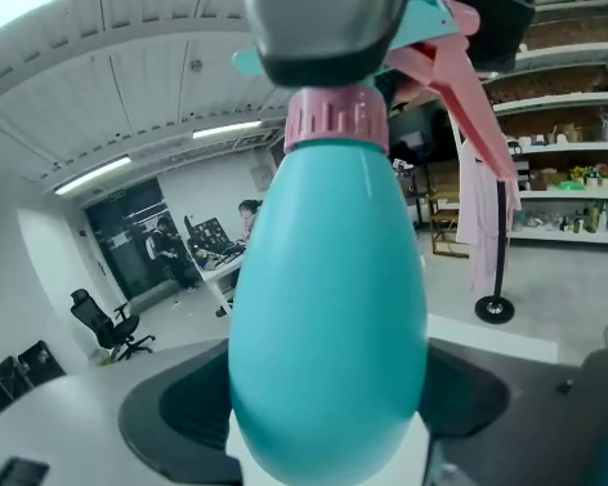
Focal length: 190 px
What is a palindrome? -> A palindrome is a word or phrase that reads the same forwards and backwards, such as "level".
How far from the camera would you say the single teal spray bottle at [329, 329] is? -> roughly 5.6 cm
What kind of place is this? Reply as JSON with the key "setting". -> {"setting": "indoor office or workshop"}
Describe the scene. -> A teal spray bottle with a pink collar and trigger is held up close to the camera. Behind it is a bright room with a white ceiling, strip lights, a black office chair and people near a desk with a monitor. Shelves holding many small items line the right side.
